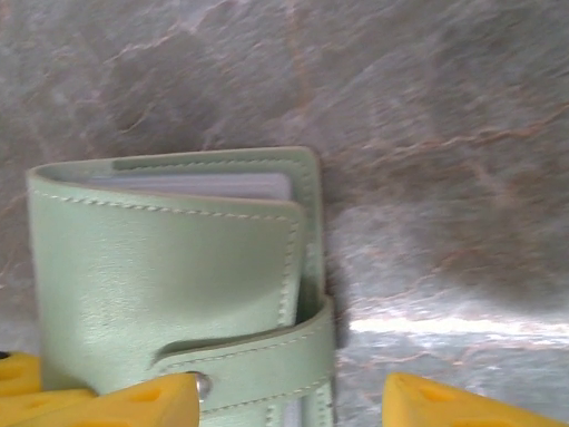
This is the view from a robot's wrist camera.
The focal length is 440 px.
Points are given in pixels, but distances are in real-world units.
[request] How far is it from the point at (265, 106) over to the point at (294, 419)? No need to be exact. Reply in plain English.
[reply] The Euclidean distance from the point at (265, 106) to the point at (294, 419) measures 0.09 m.
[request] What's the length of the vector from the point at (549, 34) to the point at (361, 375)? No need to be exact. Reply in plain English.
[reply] The vector from the point at (549, 34) to the point at (361, 375) has a length of 0.10 m.
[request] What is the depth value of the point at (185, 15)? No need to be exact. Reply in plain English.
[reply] From where the picture was taken, the point at (185, 15) is about 0.12 m away.
